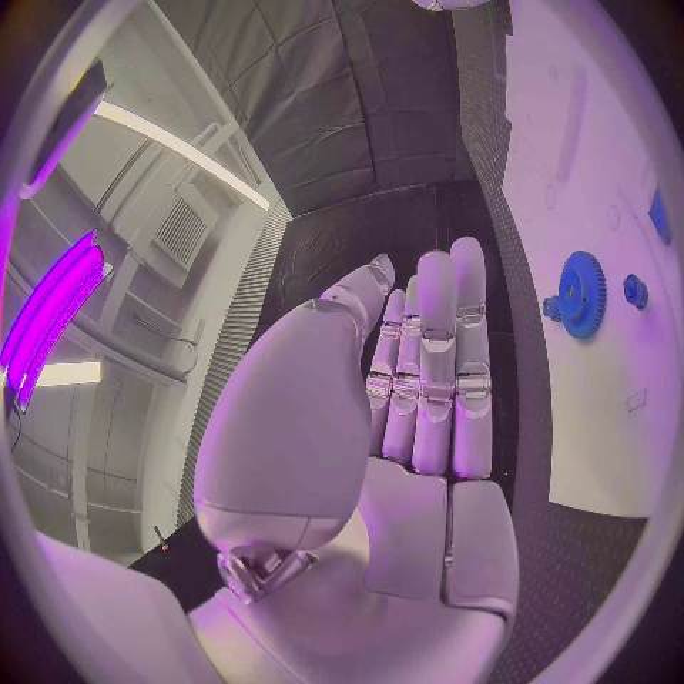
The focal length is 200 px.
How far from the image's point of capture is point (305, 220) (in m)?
1.257

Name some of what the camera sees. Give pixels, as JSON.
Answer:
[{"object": "gear", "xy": [580, 292]}]

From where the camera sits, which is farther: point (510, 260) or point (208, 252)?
point (208, 252)

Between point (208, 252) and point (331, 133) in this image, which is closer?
point (331, 133)

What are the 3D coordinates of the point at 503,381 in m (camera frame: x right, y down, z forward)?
(0.585, 0.112, 0.567)

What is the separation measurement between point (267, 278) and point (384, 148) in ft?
3.170

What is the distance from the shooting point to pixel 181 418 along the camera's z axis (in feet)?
3.862

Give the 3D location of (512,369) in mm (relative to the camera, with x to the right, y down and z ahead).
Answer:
(625, 79, 562)

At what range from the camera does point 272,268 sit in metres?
1.245

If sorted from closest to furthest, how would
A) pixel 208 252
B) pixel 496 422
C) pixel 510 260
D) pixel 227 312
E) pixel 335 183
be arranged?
pixel 510 260, pixel 496 422, pixel 335 183, pixel 227 312, pixel 208 252

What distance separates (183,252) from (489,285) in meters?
2.348

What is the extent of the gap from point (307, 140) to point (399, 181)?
1.792 feet

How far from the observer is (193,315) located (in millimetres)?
1539

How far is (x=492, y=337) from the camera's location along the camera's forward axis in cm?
62.6

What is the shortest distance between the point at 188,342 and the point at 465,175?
2.299 metres

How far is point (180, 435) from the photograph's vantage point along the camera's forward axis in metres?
1.113

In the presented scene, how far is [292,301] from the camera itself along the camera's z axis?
1.055 m

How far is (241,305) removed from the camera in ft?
4.198
